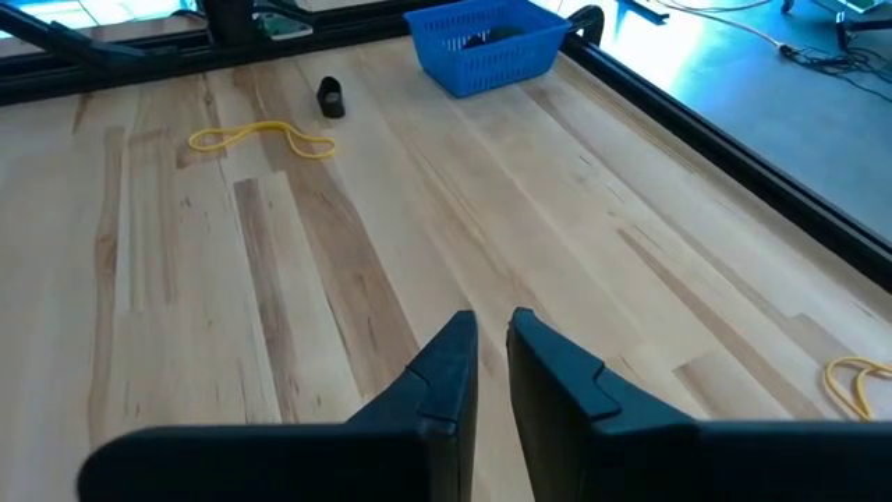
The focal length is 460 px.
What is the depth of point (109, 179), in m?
0.39
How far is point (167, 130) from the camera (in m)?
0.44
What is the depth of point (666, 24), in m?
2.72
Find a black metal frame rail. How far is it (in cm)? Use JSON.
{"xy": [45, 75], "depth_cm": 47.3}
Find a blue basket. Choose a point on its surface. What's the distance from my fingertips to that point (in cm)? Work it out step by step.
Where the fingertips would meet: at (498, 328), depth ~ 10.9 cm
Blue basket: at (491, 64), depth ~ 46.9 cm
Ahead = object depth - fingertip depth = 46.9 - 10.9 = 36.0 cm
Right of the fingertips ~ 2.7 cm
Down from the fingertips ~ -21.1 cm
Straight-line distance = sqrt(ahead**2 + right**2 + down**2) = sqrt(36.0**2 + 2.7**2 + (-21.1)**2) = 41.8 cm
